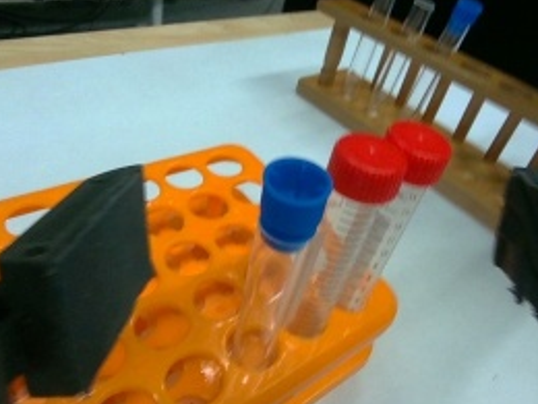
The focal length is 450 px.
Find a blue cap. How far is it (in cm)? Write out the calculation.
Pixel: (299, 183)
Edges: (296, 158), (296, 249)
Span in the image = 249 - 158 = 91 px
True span ≈ 2.2 cm
Distance = focal length * true span / span in the image = 450 * 2.2 / 91 = 10.9 cm
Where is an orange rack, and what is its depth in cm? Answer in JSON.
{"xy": [170, 380], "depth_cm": 14.1}
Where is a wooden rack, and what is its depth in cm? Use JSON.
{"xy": [472, 183], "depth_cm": 32.4}
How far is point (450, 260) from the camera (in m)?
0.277
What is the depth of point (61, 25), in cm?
181.5
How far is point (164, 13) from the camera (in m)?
2.177
